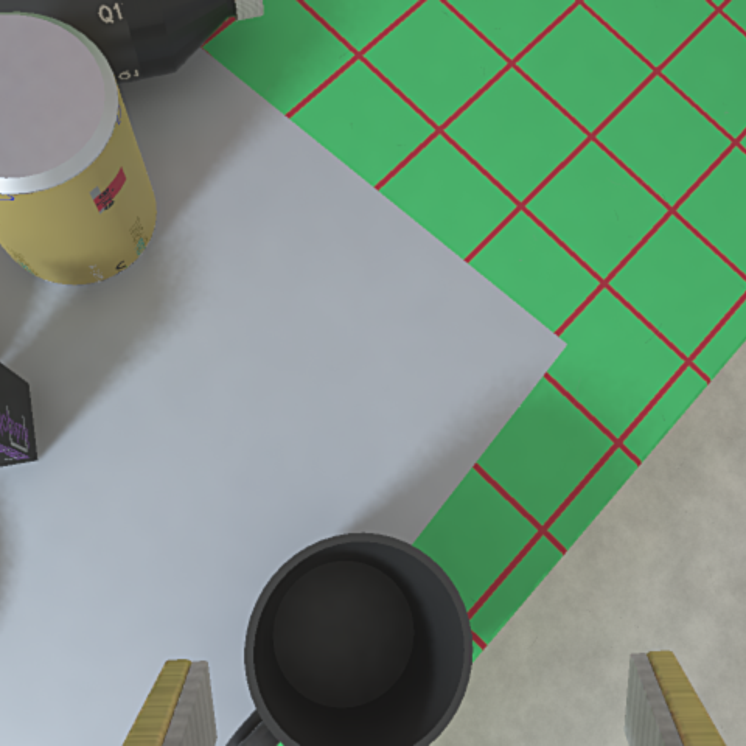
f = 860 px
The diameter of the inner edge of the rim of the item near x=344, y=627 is 75 millimetres.
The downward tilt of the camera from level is 76 deg.
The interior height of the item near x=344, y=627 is 83 millimetres.
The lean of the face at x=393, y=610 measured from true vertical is 90 deg.
